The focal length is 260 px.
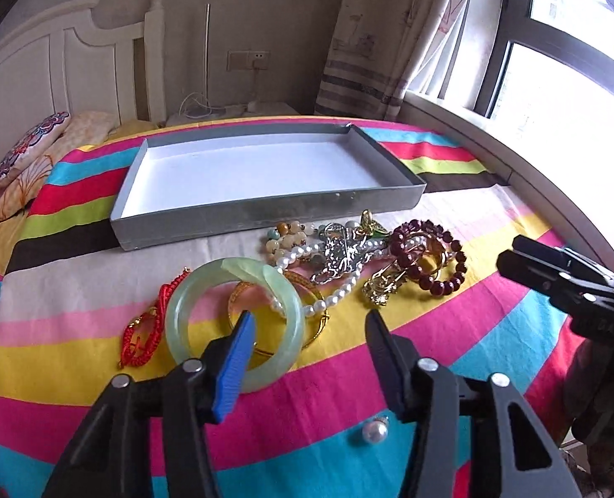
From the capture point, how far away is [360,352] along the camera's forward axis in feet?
0.478

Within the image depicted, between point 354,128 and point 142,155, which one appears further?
point 354,128

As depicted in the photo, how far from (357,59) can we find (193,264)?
0.866 metres

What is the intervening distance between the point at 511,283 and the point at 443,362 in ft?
0.460

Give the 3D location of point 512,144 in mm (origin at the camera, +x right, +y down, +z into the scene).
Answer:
(495, -256, 439)

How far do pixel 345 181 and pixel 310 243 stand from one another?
0.357 feet

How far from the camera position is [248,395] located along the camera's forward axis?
4.72 inches

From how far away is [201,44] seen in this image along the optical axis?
681 mm

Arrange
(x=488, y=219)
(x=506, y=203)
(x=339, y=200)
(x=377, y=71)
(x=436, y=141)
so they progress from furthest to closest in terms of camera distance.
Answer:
(x=377, y=71), (x=436, y=141), (x=506, y=203), (x=488, y=219), (x=339, y=200)

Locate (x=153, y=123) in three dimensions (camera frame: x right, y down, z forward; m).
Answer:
(-0.598, -0.490, 0.787)

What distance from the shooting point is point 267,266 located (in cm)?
13.8

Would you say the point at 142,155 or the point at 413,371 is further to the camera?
the point at 142,155

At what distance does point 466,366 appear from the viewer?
5.57 inches

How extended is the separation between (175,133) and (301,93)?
0.951 meters

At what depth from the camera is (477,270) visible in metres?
0.210

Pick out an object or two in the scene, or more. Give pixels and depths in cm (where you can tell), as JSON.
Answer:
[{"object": "loose pearl", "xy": [372, 432], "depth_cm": 10.3}, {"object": "jade bangle", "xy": [232, 325]}, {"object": "red cord", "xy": [144, 325]}, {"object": "bedspread", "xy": [458, 346], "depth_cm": 15.3}, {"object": "gold bangle", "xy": [278, 308]}, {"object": "box", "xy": [266, 218], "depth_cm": 20.2}]

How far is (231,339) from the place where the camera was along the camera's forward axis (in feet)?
0.304

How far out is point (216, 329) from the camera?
144 millimetres
